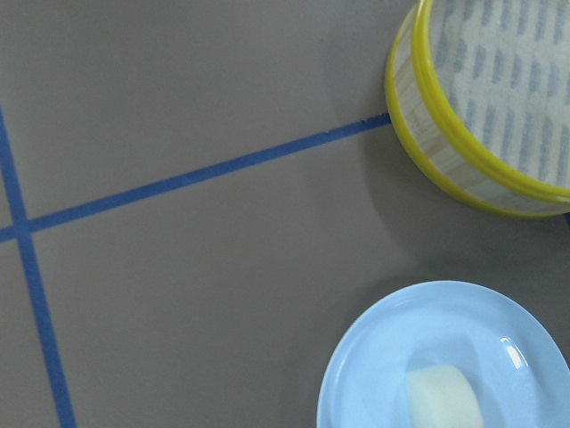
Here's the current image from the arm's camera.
### Say the depth of the surface at (335, 281). Give it in centimetres. Reply in plain English.
It's 30.3 cm away.

### From where this photo was taken, how far away is the surface at (119, 150) (centimetres)? Reply in plain English.
Looks like 30.7 cm.

### Give the depth of the surface at (199, 313) relative to the camera. Give it in centimetres. Reply in plain English.
Looks like 29.0 cm.

### I want to know how far the surface at (27, 39) is from the camera. Give it in centimetres. Reply in plain English.
It's about 31.5 cm away.

### Let me know the depth of the surface at (481, 28). Give it in centimetres. Reply in plain English.
About 32.0 cm from the camera.

### Please estimate how far the surface at (27, 39) lies from the surface at (68, 29). Give it in centimetres. Reply in plain English.
My estimate is 3.1 cm.

